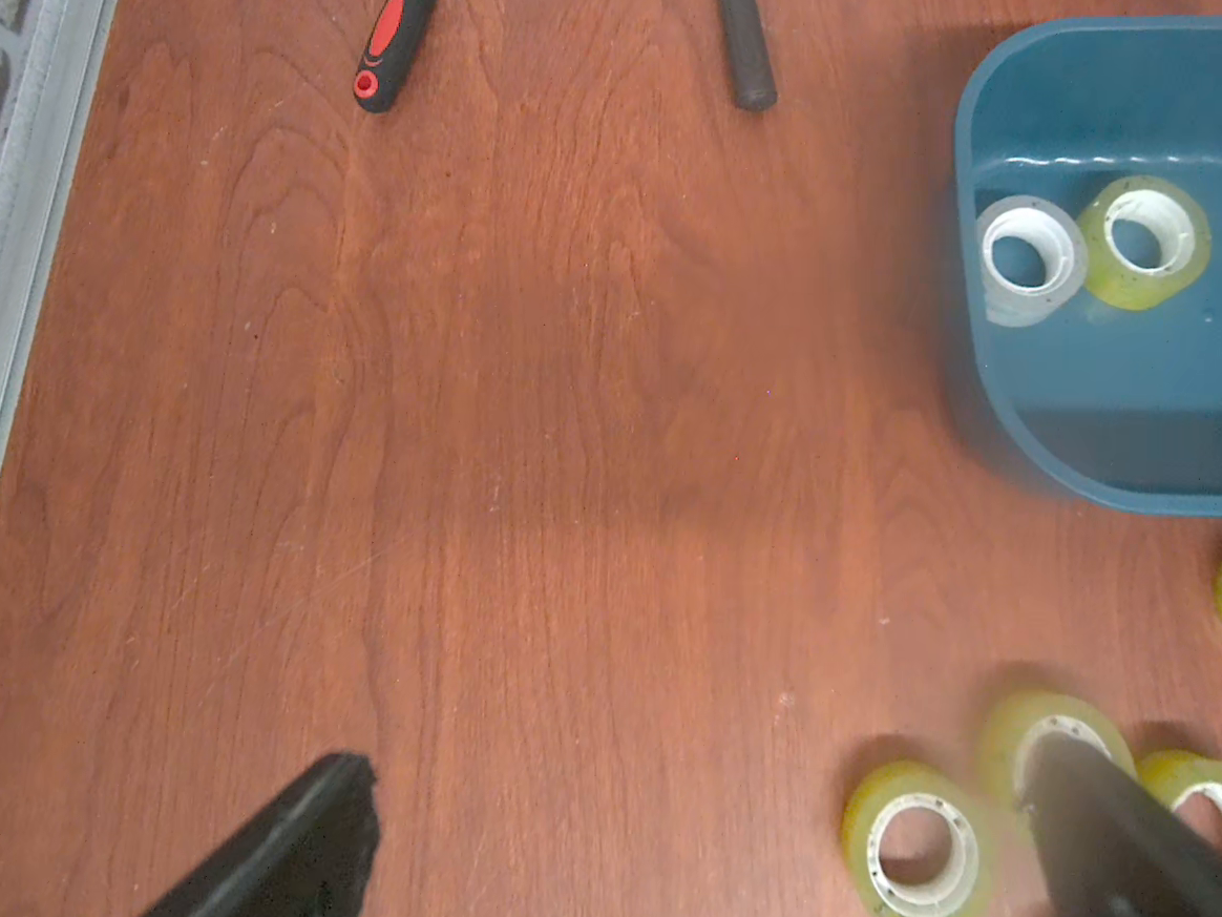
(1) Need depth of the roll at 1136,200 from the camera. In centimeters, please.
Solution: 28.6 centimeters or so.
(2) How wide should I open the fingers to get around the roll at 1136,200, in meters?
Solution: 0.048 meters wide.
